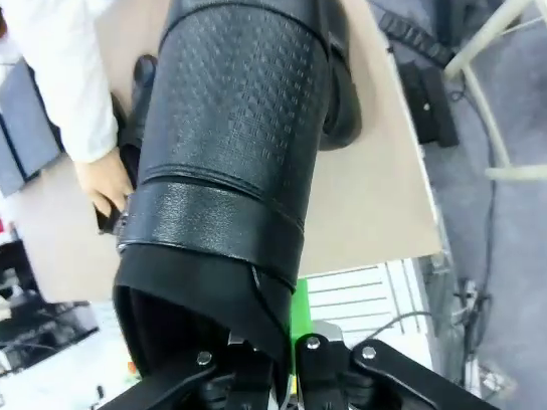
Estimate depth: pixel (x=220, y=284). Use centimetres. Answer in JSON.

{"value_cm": 10.0}

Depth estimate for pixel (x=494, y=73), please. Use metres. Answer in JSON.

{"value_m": 1.048}

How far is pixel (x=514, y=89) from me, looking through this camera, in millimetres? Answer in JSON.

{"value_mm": 1025}

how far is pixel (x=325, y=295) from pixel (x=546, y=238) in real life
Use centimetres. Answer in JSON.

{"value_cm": 94.3}

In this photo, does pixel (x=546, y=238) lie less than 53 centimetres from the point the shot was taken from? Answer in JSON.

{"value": false}

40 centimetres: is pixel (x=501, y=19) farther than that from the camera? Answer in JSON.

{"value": true}

